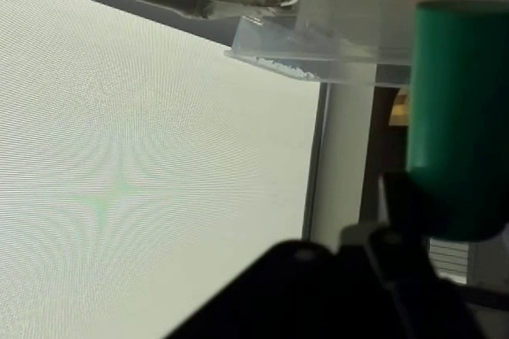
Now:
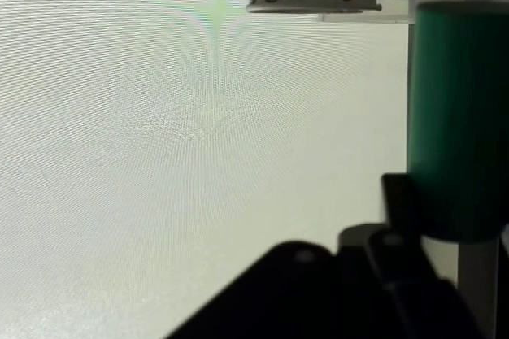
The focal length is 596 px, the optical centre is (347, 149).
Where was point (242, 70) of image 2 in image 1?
[142, 107]
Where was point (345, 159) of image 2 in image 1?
[239, 223]
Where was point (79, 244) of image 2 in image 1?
out of view
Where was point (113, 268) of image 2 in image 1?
out of view
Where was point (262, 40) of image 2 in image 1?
[168, 81]
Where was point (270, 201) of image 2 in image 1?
[151, 254]
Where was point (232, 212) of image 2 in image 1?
[106, 260]
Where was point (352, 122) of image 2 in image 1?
[251, 185]
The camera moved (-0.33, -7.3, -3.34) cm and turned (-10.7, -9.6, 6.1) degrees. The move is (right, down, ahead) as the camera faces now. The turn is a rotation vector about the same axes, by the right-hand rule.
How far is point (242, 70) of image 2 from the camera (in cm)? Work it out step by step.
In image 1: (142, 107)
Lens distortion: small
Corrected for the turn = (142, 107) rotated by (10.7, 9.6, -6.1) degrees = (236, 13)
Shift in y = 13 - 70 = -57 px
Pixels from centre = 13 - 149 = -136 px
Depth = (focal length * move down - pixels from centre * move ahead) / shift = (596 * (-7.3) - (-136) * (-3.34)) / (-57) = (-4350.8 - 454.24) / (-57) = -4805.04 / (-57) = 84.3 cm
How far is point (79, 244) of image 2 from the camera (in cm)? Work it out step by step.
In image 1: out of view, so can't triangulate
Estimated depth ≈ 69.4 cm
